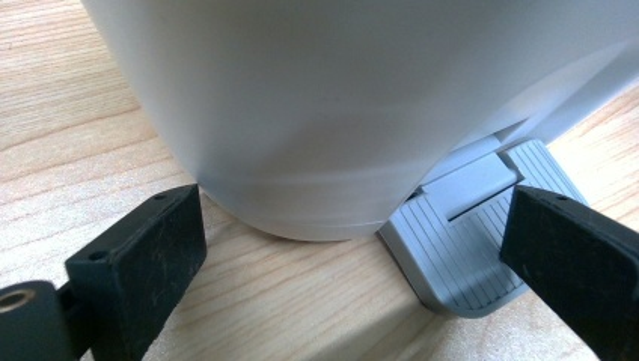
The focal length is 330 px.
I need to know if the ribbed pedal @ 458,256 is closer than 5 in to the camera.
yes

What depth would a depth sensor at the camera report for the point at 247,318?
3.7 in

depth from camera for the point at 74,173
4.2 in

I want to know how far the point at 550,292 is from the camera.
2.9 in

